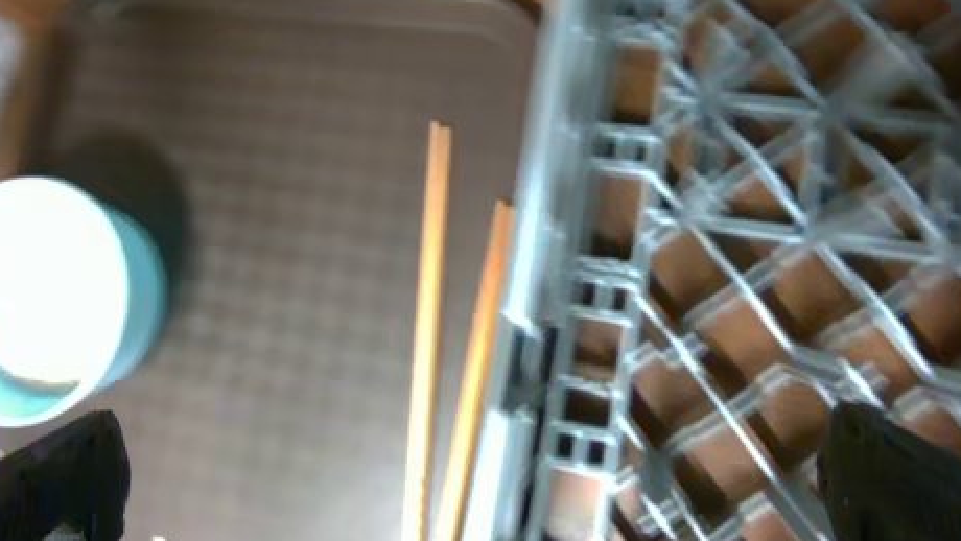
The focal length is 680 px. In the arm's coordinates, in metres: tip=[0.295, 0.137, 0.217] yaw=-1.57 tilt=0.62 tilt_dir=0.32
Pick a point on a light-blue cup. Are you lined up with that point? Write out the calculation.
Light-blue cup: at (38, 312)
Spot straight below the gripper: (584, 368)
Gap right in the picture ≈ -0.285 m
Gap up in the picture ≈ 0.023 m
Picture right, in the arm's axes = (cos(yaw), sin(yaw)) = (cos(-1.57), sin(-1.57)) = (0.001, -1.000)
Picture up, in the arm's axes = (-sin(yaw), cos(yaw)) = (1.000, 0.001)
Move = gap right × picture right + gap up × picture up = -0.285 × (0.001, -1.000) + 0.023 × (1.000, 0.001) = (0.023, 0.285) m
Target = tip + move = (0.295, 0.137) + (0.023, 0.285) = (0.318, 0.422) m
Distance to move = √(0.023² + 0.285²) = 0.286 m
Lined up (within 0.02 m)? 0.286 ≥ 0.02, so no
